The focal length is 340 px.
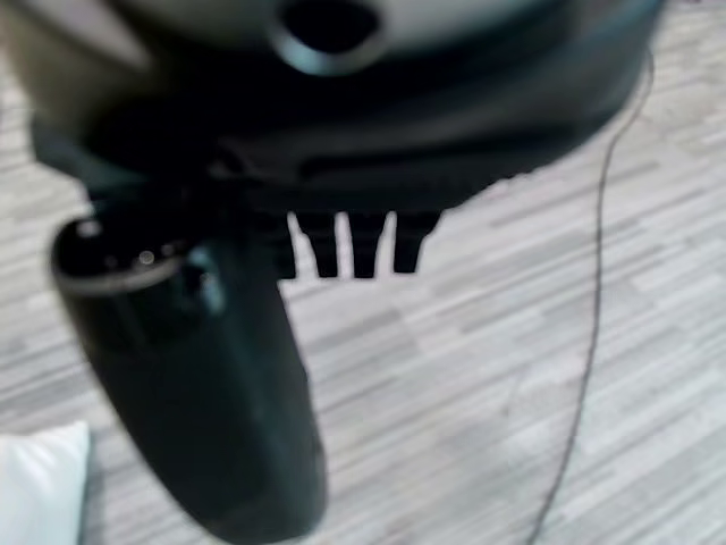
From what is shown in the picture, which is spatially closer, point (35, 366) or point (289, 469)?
point (289, 469)

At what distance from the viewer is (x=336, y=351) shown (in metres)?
0.658

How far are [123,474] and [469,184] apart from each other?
0.714 m

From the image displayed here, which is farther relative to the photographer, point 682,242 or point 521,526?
point 682,242

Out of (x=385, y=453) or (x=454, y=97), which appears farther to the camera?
(x=385, y=453)

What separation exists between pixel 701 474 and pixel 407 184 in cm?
77.9

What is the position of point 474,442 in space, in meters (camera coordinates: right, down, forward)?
(0.186, 0.262, 0.565)

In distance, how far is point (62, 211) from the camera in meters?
0.869

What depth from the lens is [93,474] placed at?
55.4cm

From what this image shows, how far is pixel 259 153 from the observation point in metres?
0.054

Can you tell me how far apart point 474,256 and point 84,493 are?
2.733ft

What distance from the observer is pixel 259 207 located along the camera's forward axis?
0.235 ft

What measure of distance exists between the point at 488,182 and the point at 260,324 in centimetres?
5.2

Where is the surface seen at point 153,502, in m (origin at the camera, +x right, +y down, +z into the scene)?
(-0.324, 0.341, 0.532)

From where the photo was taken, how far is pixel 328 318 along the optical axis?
27.42 inches

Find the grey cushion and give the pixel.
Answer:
(40, 487)

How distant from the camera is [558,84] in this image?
0.048 meters

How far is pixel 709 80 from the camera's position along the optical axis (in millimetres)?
1118
